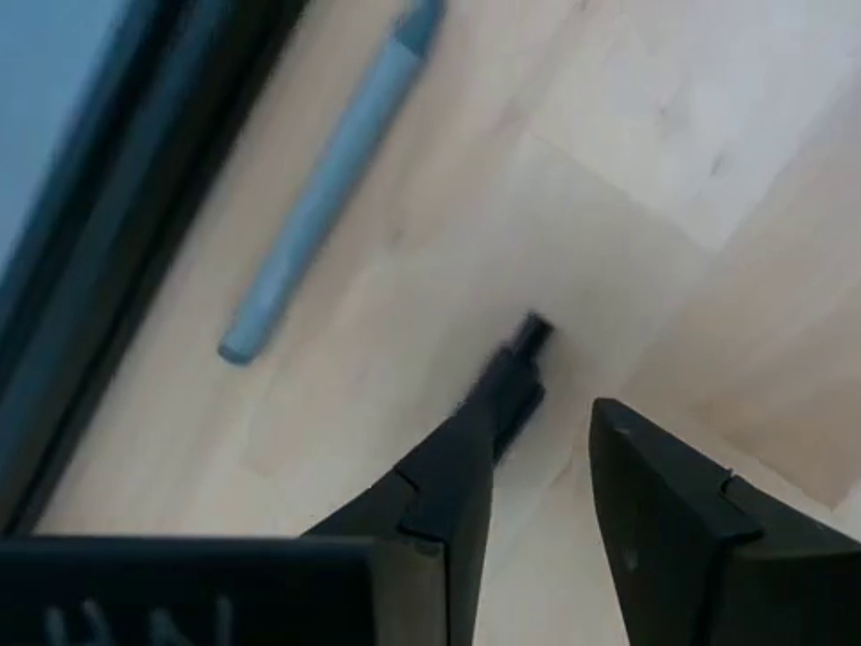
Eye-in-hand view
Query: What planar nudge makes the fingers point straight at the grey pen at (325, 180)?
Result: The in-plane displacement between the gripper axis and the grey pen at (325, 180) amounts to 4.4 centimeters to the left and 4.3 centimeters up.
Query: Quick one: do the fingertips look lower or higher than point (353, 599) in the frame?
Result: In the frame, the fingertips appear higher than point (353, 599).
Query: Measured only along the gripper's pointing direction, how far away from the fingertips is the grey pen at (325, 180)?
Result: The approach-axis offset between the TCP and the grey pen at (325, 180) is 2.6 centimeters.
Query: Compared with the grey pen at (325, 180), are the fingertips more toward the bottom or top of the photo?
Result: The fingertips are nearer the bottom of the photo than the grey pen at (325, 180).
